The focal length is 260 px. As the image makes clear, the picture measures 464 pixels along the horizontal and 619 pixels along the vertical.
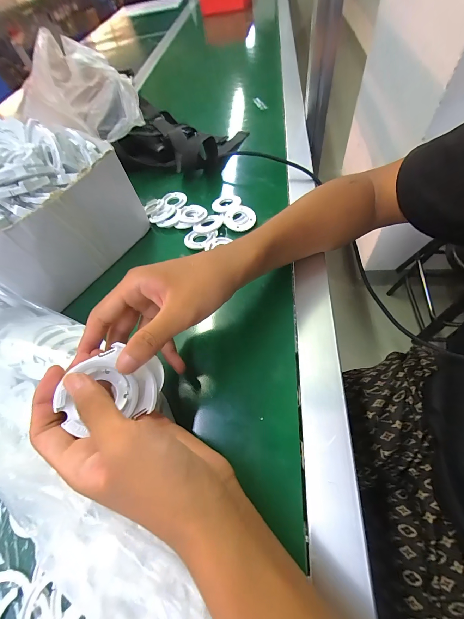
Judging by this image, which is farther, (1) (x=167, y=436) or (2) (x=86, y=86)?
(2) (x=86, y=86)

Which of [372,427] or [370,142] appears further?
[370,142]

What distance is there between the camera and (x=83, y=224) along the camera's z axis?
0.29m

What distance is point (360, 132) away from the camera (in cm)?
116.7

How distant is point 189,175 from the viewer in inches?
18.02

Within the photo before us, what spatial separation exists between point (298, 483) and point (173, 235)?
0.34 meters

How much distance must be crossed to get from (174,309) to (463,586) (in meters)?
0.45

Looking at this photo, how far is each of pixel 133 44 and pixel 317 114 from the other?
0.85 m

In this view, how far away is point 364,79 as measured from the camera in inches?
45.00

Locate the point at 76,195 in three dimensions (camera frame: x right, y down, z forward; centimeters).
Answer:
(-16.6, -12.2, 27.4)

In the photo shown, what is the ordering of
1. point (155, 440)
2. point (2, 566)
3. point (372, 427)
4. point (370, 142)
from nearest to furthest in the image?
point (155, 440) → point (2, 566) → point (372, 427) → point (370, 142)

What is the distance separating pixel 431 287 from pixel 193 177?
118.5 cm

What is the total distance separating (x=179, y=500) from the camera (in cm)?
12.7

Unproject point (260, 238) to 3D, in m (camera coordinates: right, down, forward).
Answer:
(0.026, -0.063, 0.229)

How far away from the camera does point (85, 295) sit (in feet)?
1.10

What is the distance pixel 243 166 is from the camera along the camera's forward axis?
43.2 centimetres

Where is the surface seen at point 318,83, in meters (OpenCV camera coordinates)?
(0.156, -0.410, 0.464)

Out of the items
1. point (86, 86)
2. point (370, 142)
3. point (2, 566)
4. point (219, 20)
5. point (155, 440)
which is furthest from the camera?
point (370, 142)

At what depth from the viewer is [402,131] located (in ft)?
3.72

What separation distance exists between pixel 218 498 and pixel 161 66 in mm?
958

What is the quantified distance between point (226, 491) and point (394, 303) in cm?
144.9

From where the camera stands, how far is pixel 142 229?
38.4cm

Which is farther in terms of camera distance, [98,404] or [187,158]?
[187,158]
